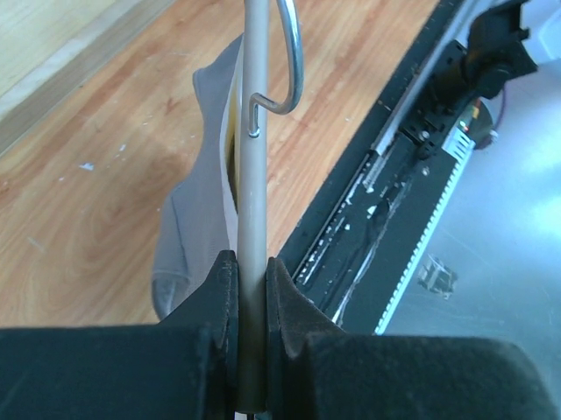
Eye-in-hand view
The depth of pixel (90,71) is 39.6 cm.
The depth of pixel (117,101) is 41.0 cm.
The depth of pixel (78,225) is 37.1 cm.
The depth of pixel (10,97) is 32.6 cm.
